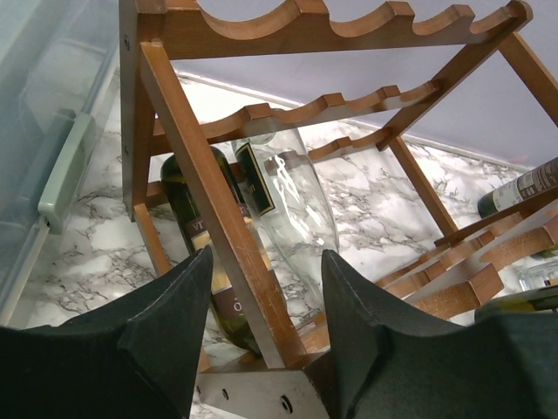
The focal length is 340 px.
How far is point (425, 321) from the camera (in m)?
0.073
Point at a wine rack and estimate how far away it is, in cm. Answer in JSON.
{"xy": [454, 278], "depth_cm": 19.9}
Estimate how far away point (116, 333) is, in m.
0.062
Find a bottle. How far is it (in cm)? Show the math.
Location: (289, 201)
Edges: (265, 229), (328, 203)
Apparent size = sqrt((328 - 265)^2 + (229 - 203)^2) = 68 px
True size ≈ 8.0 cm
Distance from the camera = focal length * true size / apparent size = 340 * 8.0 / 68 = 40.0 cm
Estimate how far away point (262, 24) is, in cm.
21.9
